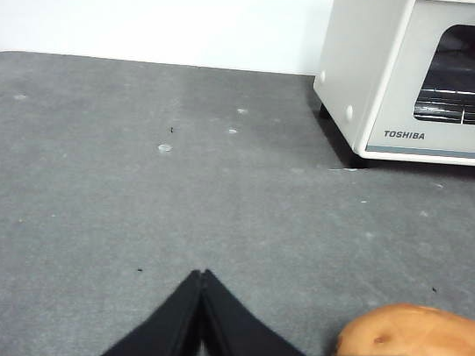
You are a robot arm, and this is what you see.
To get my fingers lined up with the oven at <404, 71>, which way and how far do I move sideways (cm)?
18.4cm to the right
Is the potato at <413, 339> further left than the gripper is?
No
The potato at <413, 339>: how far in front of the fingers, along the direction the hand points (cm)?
5.4cm
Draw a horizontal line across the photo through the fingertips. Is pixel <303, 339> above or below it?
Below
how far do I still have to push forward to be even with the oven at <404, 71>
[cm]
27.7cm
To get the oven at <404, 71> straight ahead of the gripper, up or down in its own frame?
Up
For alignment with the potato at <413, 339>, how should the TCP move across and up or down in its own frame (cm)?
10.3cm to the right, 6.0cm down
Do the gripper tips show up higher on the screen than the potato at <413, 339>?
Yes
